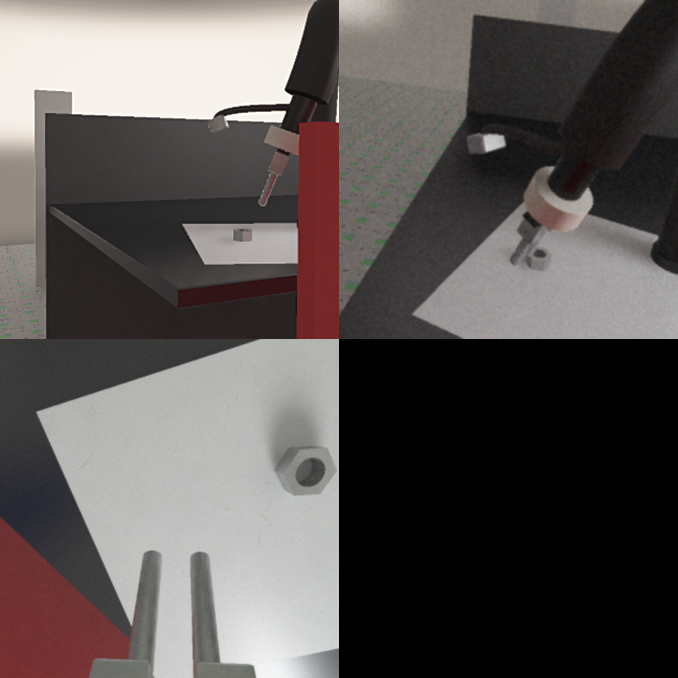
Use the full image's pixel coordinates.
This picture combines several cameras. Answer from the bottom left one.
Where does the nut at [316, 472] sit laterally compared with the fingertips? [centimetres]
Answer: right: 12.2 cm
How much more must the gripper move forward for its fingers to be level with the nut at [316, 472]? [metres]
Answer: 0.091 m
